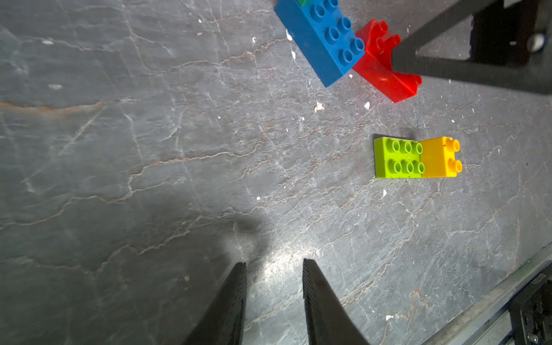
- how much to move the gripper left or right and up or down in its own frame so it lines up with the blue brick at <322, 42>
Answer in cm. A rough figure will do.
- 3 cm right; 10 cm up.
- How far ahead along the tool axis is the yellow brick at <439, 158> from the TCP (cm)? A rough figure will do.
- 8 cm.
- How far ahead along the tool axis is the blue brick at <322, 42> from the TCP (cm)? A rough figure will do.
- 9 cm.
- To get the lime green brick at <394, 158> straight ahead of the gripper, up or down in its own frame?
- Up.
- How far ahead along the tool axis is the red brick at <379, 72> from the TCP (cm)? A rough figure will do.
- 11 cm.
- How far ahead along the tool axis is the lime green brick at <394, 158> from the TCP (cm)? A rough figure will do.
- 8 cm.
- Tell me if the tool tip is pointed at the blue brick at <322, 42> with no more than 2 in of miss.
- Nope.
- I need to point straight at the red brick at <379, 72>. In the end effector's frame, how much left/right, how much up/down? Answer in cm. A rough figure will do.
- 9 cm right; 8 cm up.
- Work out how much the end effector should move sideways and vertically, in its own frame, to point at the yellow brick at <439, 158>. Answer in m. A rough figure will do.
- 0.14 m right; 0.02 m up.
